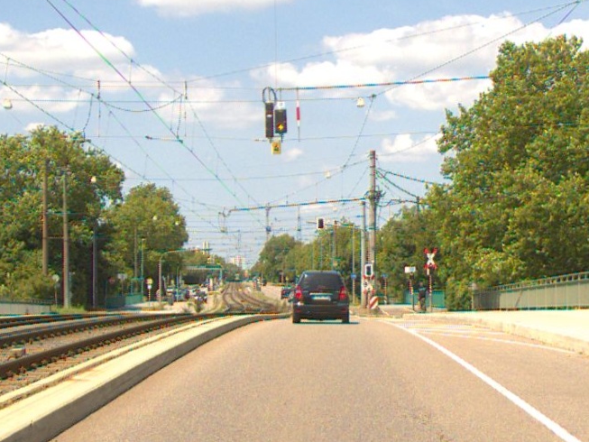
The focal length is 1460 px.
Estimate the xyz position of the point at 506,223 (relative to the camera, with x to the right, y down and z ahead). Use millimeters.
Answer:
(11161, 121, 76290)

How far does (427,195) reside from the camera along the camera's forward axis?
256 feet

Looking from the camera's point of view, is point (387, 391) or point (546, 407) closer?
point (546, 407)

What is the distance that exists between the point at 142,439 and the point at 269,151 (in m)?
35.5

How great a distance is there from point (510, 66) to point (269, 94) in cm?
3320

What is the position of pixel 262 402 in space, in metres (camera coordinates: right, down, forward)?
(-0.33, 1.78, 15.04)

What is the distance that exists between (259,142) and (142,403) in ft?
109

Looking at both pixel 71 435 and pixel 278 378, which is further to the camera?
pixel 278 378

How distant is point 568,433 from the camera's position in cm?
1235

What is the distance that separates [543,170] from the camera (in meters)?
76.7

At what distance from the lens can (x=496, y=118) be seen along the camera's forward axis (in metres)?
77.4

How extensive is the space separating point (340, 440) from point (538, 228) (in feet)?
208

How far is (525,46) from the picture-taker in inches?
3077

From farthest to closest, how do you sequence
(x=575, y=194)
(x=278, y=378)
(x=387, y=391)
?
1. (x=575, y=194)
2. (x=278, y=378)
3. (x=387, y=391)

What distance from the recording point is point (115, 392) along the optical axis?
50.8 feet

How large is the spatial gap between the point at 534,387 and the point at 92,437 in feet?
21.7

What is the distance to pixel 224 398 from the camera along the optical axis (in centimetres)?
1566

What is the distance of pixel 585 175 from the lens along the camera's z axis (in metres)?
73.1

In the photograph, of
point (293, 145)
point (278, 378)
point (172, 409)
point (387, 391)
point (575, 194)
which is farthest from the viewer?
point (575, 194)

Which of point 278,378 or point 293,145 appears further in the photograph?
point 293,145

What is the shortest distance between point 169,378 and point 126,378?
1911mm

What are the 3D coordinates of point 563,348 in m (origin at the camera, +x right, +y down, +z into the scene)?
(4.69, 2.13, 25.18)

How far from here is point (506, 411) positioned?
14.2 meters
